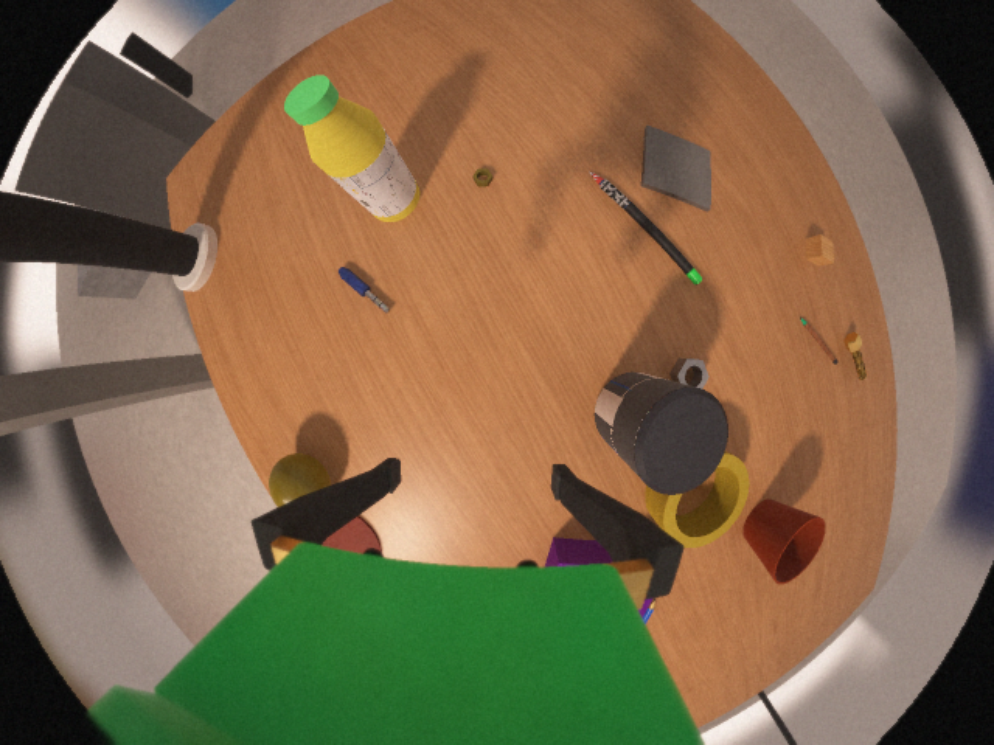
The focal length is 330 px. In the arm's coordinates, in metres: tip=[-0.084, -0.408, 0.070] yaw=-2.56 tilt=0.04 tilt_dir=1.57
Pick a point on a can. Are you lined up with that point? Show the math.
Can: at (663, 430)
Going straight down, the gripper lands at: (491, 407)
Error right in the image ≈ 0.111 m
Error up in the image ≈ 0.010 m, after correcting for the viewing angle (in raw pixels, the point is below the landing spot)
Image right, in the arm's axes = (cos(yaw), sin(yaw)) = (cos(-2.56), sin(-2.56)) = (-0.836, -0.549)
Image up, in the arm's axes = (-sin(yaw), cos(yaw)) = (0.549, -0.836)
Move = error right * image right + error up * image up = 0.111 * (-0.836, -0.549) + 0.010 * (0.549, -0.836) = (-0.087, -0.069) m
Target = tip + move = (-0.084, -0.408) + (-0.087, -0.069) = (-0.171, -0.477) m
Distance to move = sqrt((-0.087)^2 + (-0.069)^2) = 0.111 m
Lined up (within 0.02 m)? 0.111 >= 0.02, so no
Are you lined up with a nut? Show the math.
Nut: at (696, 371)
Going straight down, the gripper lands at: (491, 407)
Error right in the image ≈ 0.197 m
Error up in the image ≈ 0.039 m
Image right, in the arm's axes = (cos(yaw), sin(yaw)) = (cos(-2.56), sin(-2.56)) = (-0.836, -0.549)
Image up, in the arm's axes = (-sin(yaw), cos(yaw)) = (0.549, -0.836)
Move = error right * image right + error up * image up = 0.197 * (-0.836, -0.549) + 0.039 * (0.549, -0.836) = (-0.143, -0.141) m
Target = tip + move = (-0.084, -0.408) + (-0.143, -0.141) = (-0.227, -0.549) m
Distance to move = sqrt((-0.143)^2 + (-0.141)^2) = 0.201 m
Lined up (within 0.02 m)? 0.201 >= 0.02, so no
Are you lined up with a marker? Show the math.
Marker: at (648, 228)
Going straight down, the gripper lands at: (491, 407)
Error right in the image ≈ 0.142 m
Error up in the image ≈ 0.172 m
Image right, in the arm's axes = (cos(yaw), sin(yaw)) = (cos(-2.56), sin(-2.56)) = (-0.836, -0.549)
Image up, in the arm's axes = (-sin(yaw), cos(yaw)) = (0.549, -0.836)
Move = error right * image right + error up * image up = 0.142 * (-0.836, -0.549) + 0.172 * (0.549, -0.836) = (-0.024, -0.222) m
Target = tip + move = (-0.084, -0.408) + (-0.024, -0.222) = (-0.108, -0.630) m
Distance to move = sqrt((-0.024)^2 + (-0.222)^2) = 0.223 m
Lined up (within 0.02 m)? 0.223 >= 0.02, so no
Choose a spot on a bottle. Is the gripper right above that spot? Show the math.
Bottle: at (353, 149)
Going straight down, the gripper lands at: (491, 407)
Error right in the image ≈ -0.086 m
Error up in the image ≈ 0.181 m
Image right, in the arm's axes = (cos(yaw), sin(yaw)) = (cos(-2.56), sin(-2.56)) = (-0.836, -0.549)
Image up, in the arm's axes = (-sin(yaw), cos(yaw)) = (0.549, -0.836)
Move = error right * image right + error up * image up = -0.086 * (-0.836, -0.549) + 0.181 * (0.549, -0.836) = (0.171, -0.104) m
Target = tip + move = (-0.084, -0.408) + (0.171, -0.104) = (0.087, -0.512) m
Distance to move = sqrt(0.171^2 + (-0.104)^2) = 0.200 m
Lined up (within 0.02 m)? 0.200 >= 0.02, so no
